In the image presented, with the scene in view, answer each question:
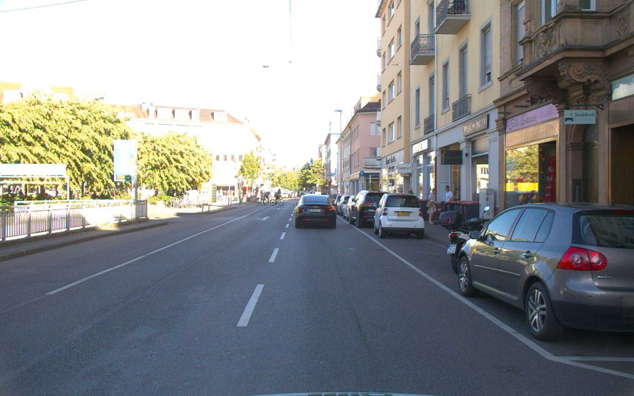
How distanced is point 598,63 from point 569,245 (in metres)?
8.28

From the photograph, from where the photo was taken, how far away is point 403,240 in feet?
58.5

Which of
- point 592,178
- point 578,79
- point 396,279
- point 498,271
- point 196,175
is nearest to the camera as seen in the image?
point 498,271

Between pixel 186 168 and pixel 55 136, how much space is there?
17.4 m

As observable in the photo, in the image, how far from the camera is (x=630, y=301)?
5293 mm

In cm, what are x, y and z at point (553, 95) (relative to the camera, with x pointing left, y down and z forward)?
(-614, -252, 1413)

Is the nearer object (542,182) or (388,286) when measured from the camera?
(388,286)

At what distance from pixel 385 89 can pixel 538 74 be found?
32630 mm

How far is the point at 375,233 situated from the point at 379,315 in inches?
546

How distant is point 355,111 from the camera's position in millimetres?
77623

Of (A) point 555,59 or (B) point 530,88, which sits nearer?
(A) point 555,59

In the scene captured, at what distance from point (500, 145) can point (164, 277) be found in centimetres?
1362

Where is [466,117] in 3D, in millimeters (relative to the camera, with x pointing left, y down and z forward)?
(-6139, -3117, 22651)

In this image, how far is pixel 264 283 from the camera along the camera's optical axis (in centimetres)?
897

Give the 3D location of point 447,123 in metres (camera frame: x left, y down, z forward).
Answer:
(-6.14, -3.34, 26.18)

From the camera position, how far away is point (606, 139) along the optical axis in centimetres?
1228

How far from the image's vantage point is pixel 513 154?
18068mm

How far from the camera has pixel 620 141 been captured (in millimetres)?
12016

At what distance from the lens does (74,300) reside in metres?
7.61

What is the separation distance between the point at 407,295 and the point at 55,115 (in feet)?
106

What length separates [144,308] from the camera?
701cm

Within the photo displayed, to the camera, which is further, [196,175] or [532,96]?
[196,175]

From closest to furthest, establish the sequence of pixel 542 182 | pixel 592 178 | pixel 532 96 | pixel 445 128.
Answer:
pixel 592 178
pixel 532 96
pixel 542 182
pixel 445 128
